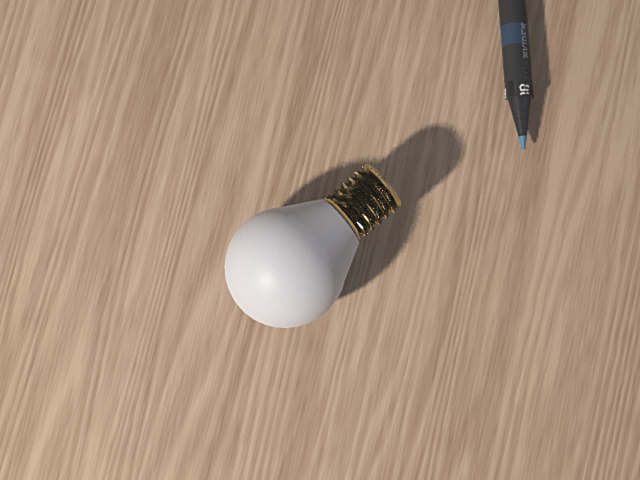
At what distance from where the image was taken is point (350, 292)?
0.578 m

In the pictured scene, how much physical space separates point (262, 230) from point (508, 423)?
148 mm

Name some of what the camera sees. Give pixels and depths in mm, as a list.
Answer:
- bulb (304, 251): 527 mm

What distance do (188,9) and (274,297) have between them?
158 mm

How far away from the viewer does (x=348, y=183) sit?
0.560 metres

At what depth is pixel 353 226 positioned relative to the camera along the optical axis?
545 millimetres

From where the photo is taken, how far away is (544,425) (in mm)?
572

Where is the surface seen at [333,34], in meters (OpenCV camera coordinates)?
(0.007, -0.099, 0.598)

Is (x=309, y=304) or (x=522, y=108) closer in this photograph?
(x=309, y=304)

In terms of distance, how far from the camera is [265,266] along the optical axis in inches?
20.71

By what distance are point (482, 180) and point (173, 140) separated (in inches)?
5.81

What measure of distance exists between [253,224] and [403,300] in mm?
86

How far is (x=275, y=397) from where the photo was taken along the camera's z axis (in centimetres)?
56.9

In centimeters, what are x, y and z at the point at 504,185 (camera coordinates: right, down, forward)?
(8.8, -2.6, 58.9)

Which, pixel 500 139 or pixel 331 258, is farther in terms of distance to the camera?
pixel 500 139

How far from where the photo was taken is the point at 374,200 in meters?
0.548

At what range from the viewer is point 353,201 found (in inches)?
21.45
